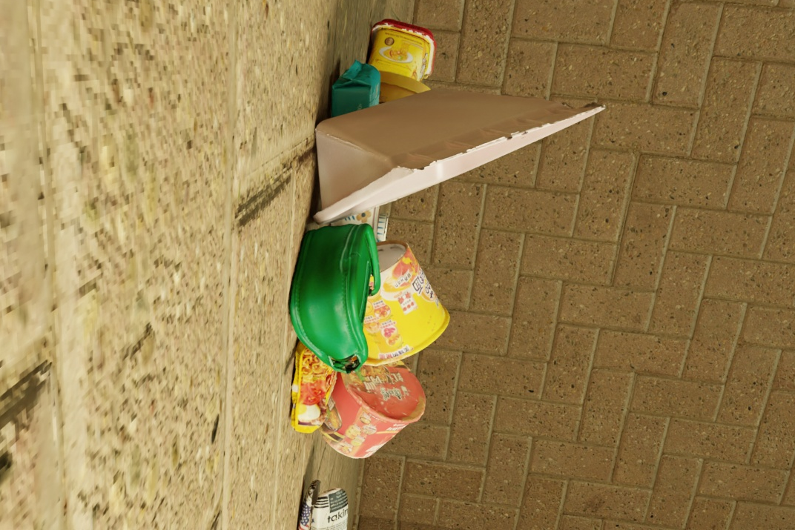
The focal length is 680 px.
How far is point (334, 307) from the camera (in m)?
0.651
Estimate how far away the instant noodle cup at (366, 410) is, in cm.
96.7
